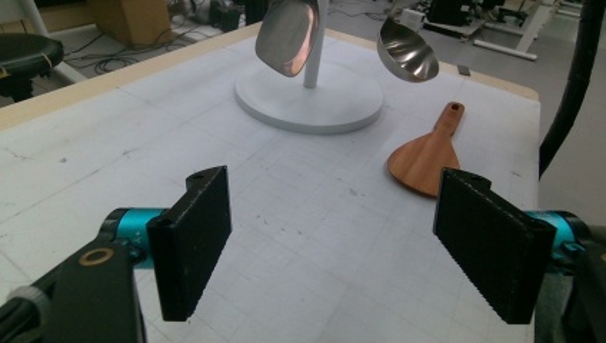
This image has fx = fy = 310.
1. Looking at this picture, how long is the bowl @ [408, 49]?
Best guess, 69 mm.
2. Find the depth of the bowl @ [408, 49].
Roughly 292 mm from the viewpoint.
